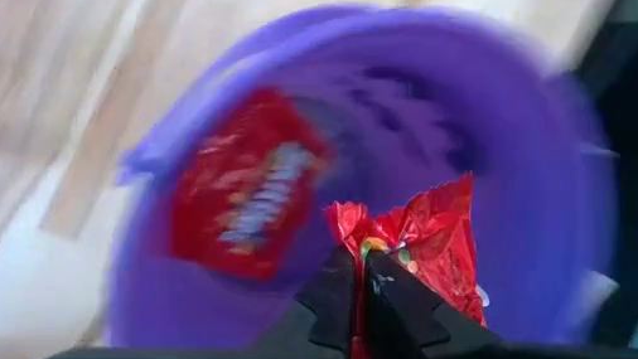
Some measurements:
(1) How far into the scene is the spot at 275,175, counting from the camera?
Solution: Around 7.2 inches
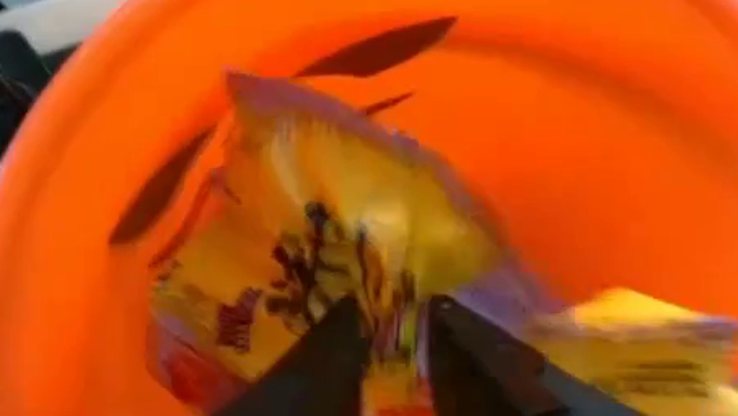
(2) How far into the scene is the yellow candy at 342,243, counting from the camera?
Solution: Around 4.2 inches
